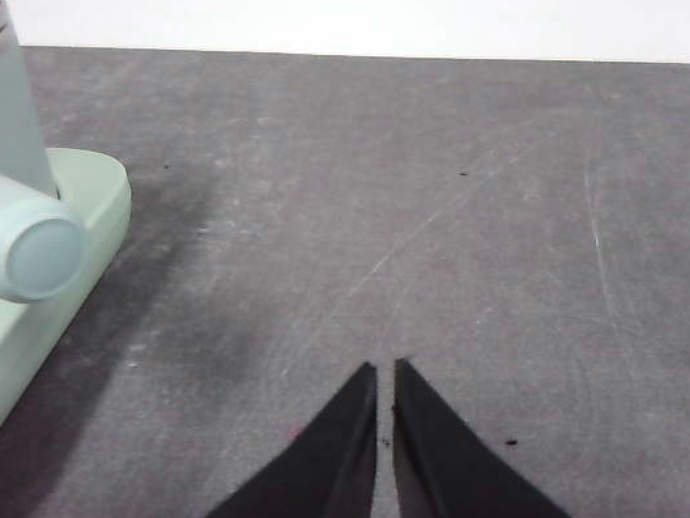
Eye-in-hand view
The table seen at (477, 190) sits 0.421 metres from the camera.
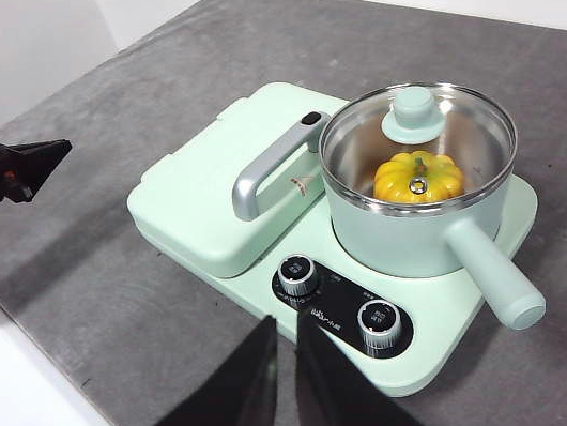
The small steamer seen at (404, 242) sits 0.380 metres from the camera.
